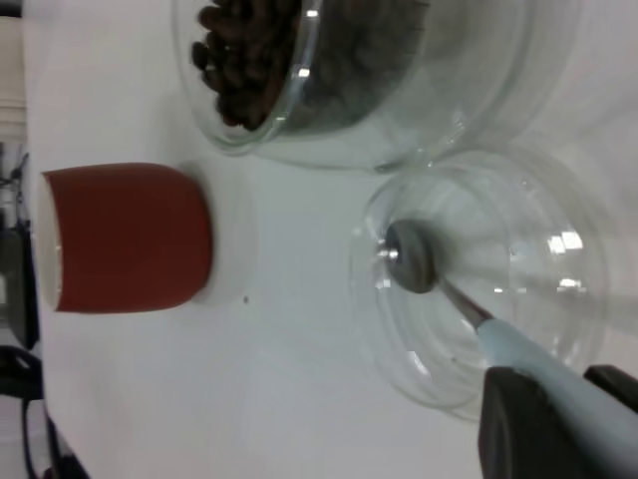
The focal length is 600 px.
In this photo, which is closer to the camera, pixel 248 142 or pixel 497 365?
pixel 497 365

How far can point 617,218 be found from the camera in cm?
15.8

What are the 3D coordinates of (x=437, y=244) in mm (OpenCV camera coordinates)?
(43, 0, 212)

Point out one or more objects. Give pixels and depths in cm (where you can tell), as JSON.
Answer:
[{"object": "clear cup lid", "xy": [538, 300]}, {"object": "glass coffee cup", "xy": [349, 81]}, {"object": "spoon", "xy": [409, 255], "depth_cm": 21.7}]

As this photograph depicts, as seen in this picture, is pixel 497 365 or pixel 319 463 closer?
pixel 497 365

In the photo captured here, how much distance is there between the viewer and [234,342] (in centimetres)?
35.6

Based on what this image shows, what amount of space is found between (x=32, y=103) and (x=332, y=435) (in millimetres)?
742

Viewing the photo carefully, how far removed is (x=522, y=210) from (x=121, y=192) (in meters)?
0.235

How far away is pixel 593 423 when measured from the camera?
0.098 meters

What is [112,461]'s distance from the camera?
613 millimetres

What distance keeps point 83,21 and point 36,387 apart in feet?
6.126

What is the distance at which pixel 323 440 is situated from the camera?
284 millimetres

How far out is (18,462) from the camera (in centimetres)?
264.1

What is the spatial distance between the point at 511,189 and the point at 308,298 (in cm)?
12.6

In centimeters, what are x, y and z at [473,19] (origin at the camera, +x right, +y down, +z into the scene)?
(4.9, -7.0, 18.9)

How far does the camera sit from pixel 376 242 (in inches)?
9.48

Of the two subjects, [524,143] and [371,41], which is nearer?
[371,41]

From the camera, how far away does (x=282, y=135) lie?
0.158 m
